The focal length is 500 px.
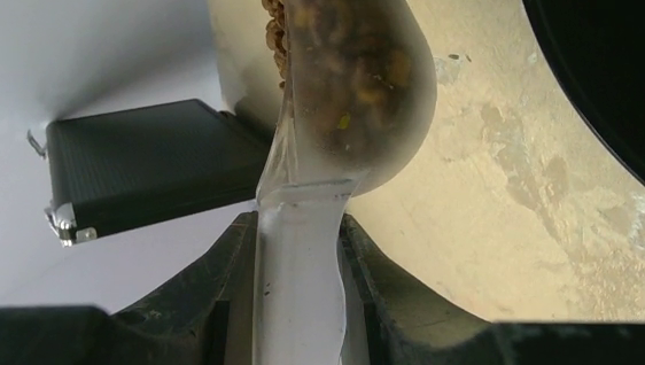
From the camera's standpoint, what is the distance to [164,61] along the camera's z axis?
0.62 metres

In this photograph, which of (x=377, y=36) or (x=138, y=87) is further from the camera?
(x=138, y=87)

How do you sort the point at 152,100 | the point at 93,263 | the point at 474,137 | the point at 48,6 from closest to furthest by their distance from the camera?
1. the point at 474,137
2. the point at 48,6
3. the point at 152,100
4. the point at 93,263

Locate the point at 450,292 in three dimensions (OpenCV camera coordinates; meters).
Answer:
(0.100, 0.086, 0.399)

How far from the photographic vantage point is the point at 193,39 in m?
0.61

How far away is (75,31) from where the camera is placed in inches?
19.10

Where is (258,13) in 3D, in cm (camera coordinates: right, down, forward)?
(-5.3, -14.1, 40.7)

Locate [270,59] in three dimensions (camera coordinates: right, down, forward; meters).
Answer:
(-0.048, -0.113, 0.451)

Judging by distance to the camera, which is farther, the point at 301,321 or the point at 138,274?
the point at 138,274

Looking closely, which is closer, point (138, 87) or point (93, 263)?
point (138, 87)

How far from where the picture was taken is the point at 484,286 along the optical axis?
1.121 feet

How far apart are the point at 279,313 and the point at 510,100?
0.15m

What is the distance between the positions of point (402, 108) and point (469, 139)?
6.18 inches

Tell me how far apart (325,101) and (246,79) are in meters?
0.47

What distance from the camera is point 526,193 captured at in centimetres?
24.3

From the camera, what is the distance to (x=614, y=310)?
23.8 cm

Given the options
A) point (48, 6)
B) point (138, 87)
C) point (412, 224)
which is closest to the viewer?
point (412, 224)

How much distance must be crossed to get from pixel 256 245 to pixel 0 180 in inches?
25.78

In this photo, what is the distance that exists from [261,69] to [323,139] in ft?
1.30

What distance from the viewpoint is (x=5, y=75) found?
0.48m

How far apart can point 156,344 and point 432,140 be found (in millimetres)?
261

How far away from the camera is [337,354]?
0.11 meters

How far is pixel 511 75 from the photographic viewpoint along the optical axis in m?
0.20
